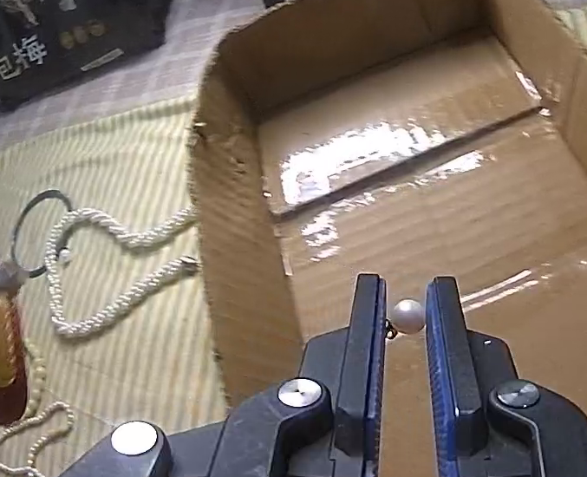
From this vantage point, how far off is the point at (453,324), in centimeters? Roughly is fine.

About 10 cm.

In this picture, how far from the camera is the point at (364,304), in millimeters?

About 112 mm.

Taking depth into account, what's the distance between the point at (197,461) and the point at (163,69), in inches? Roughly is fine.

About 15 in.

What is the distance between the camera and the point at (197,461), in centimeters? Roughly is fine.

About 8 cm.

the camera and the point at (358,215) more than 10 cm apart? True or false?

True.

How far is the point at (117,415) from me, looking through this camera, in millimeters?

About 281 mm.

